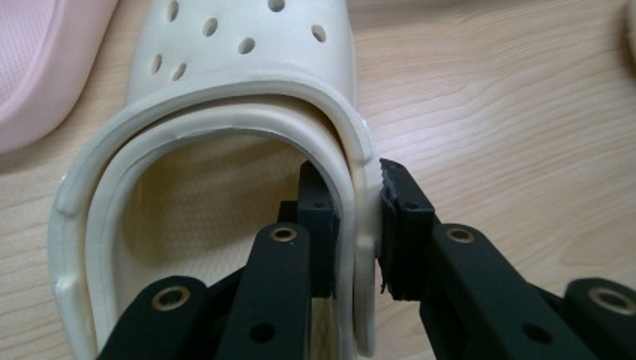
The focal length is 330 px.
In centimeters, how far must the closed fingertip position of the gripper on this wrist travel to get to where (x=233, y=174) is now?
8.5

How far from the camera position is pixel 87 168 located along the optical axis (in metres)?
0.084

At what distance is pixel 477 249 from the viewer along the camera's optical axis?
70 mm

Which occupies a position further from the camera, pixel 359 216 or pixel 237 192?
pixel 237 192

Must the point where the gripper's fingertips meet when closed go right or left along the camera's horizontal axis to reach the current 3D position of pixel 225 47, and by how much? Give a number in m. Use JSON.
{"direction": "left", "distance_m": 0.037}

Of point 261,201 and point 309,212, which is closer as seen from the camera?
point 309,212

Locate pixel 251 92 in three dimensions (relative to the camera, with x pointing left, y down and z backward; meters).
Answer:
(0.017, -0.023, -0.084)

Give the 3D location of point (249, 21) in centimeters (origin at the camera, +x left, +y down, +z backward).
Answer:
(2.1, -4.9, -10.1)

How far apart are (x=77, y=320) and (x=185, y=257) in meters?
0.073

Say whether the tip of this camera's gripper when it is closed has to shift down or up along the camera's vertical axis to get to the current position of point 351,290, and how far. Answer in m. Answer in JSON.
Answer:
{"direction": "down", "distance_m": 0.030}

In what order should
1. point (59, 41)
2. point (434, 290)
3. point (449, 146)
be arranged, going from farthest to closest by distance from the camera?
point (449, 146) → point (59, 41) → point (434, 290)

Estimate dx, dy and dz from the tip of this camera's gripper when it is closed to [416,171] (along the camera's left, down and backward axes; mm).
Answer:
(-51, -7, -90)

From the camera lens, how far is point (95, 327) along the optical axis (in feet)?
0.309

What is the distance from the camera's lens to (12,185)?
160 millimetres

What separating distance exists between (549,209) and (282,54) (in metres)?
0.207

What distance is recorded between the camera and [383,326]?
175mm

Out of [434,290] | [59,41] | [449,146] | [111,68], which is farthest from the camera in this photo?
[449,146]

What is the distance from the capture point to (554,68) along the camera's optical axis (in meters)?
0.244

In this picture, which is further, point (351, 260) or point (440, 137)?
point (440, 137)

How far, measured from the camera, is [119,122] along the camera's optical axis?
0.082 meters

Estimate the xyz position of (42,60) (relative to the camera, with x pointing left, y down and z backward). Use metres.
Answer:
(0.131, -0.057, -0.153)

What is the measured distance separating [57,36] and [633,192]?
1.197ft

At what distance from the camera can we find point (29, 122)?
0.157m

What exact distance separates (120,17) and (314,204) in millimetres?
191

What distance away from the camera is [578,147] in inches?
9.01

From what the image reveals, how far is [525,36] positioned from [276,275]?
0.280 m

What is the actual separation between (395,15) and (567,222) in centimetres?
18.2
